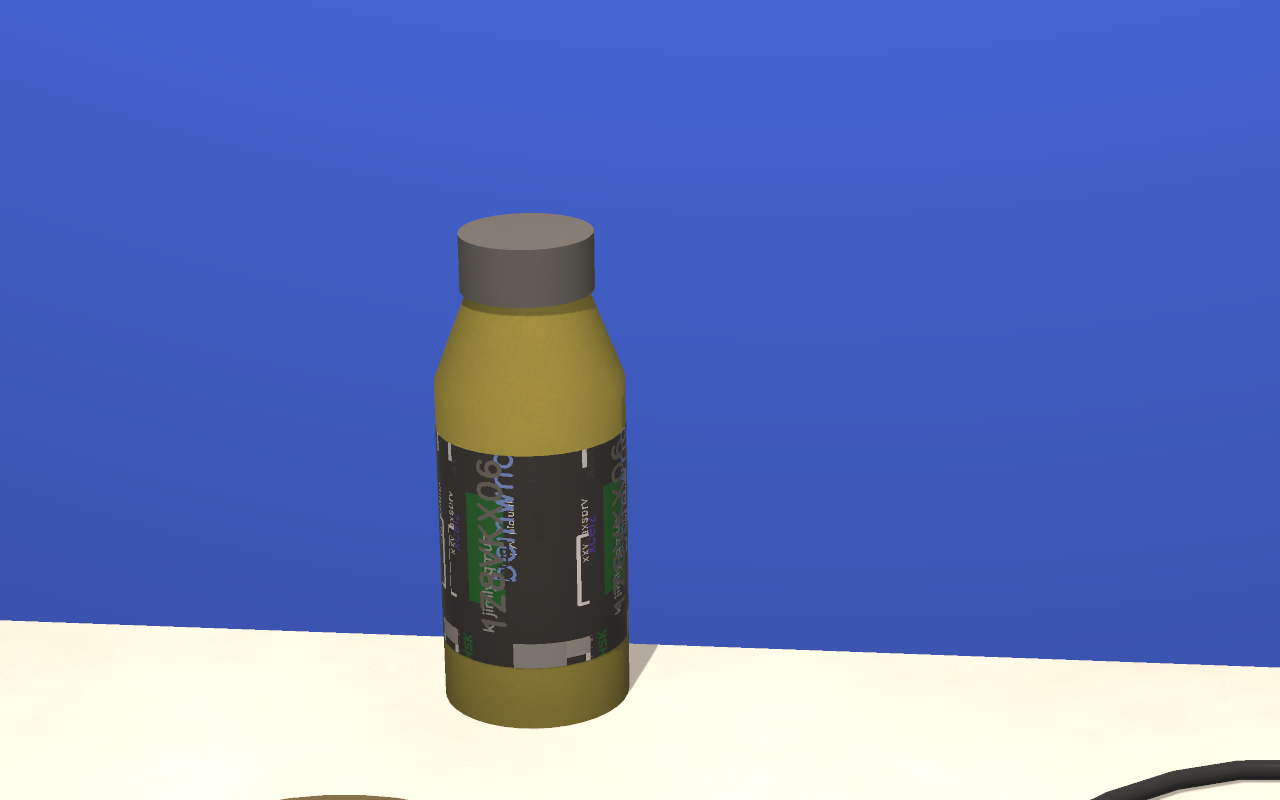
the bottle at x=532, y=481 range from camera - 575 mm.
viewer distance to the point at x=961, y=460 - 889 mm.
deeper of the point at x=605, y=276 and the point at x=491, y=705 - The point at x=605, y=276.
